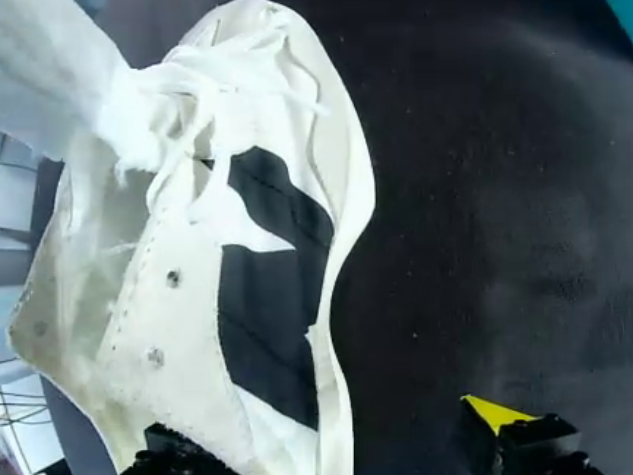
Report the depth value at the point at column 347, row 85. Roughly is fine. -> 16cm
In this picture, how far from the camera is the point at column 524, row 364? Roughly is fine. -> 12cm
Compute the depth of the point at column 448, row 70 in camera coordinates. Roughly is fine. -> 15cm
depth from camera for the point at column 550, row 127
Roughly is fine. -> 13cm
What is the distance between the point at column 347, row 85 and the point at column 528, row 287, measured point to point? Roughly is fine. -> 15cm
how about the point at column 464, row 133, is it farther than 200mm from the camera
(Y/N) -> N
